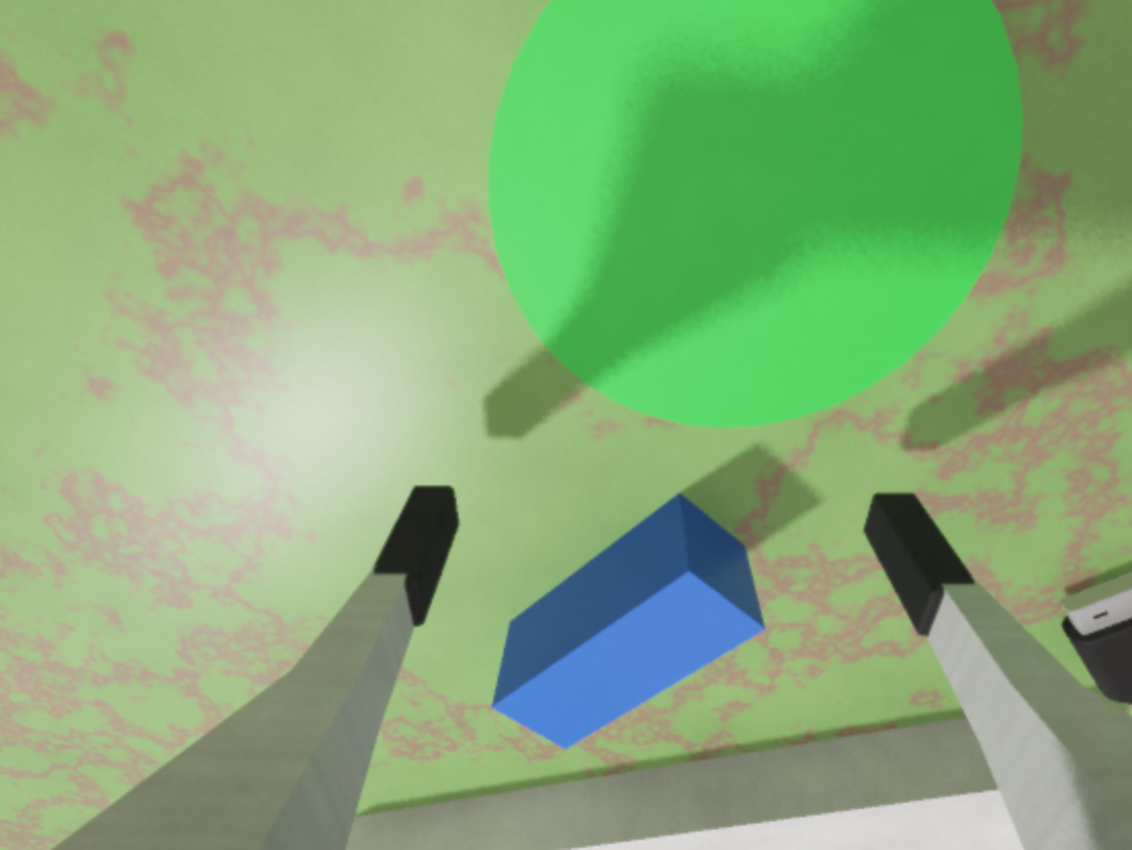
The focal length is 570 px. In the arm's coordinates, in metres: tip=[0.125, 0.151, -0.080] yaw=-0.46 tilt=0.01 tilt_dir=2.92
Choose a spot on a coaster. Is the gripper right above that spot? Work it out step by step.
Coaster: pixel (754, 152)
Spot straight below the gripper: (657, 460)
Gap right in the picture ≈ 0.013 m
Gap up in the picture ≈ 0.070 m
Picture right, in the arm's axes = (cos(yaw), sin(yaw)) = (cos(-0.46), sin(-0.46)) = (0.896, -0.444)
Picture up, in the arm's axes = (-sin(yaw), cos(yaw)) = (0.444, 0.896)
Move = gap right * picture right + gap up * picture up = 0.013 * (0.896, -0.444) + 0.070 * (0.444, 0.896) = (0.043, 0.057) m
Goal = tip + move = (0.125, 0.151) + (0.043, 0.057) = (0.168, 0.208) m
Distance to move = sqrt(0.043^2 + 0.057^2) = 0.071 m
Lined up (within 0.02 m)? 0.071 >= 0.02, so no
